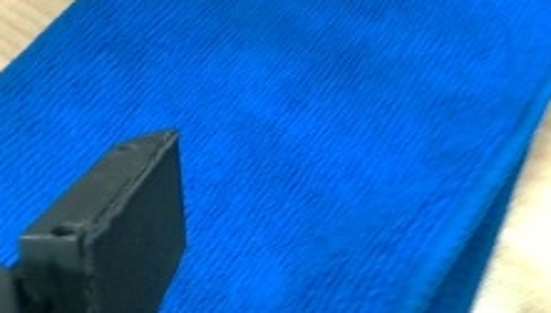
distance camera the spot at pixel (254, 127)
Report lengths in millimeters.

151 mm

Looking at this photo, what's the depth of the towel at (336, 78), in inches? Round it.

6 in

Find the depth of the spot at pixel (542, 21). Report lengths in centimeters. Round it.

15 cm

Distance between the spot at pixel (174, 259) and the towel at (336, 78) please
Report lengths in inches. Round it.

3 in

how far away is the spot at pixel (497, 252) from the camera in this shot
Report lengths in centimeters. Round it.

13 cm

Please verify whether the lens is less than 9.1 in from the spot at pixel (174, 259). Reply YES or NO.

YES

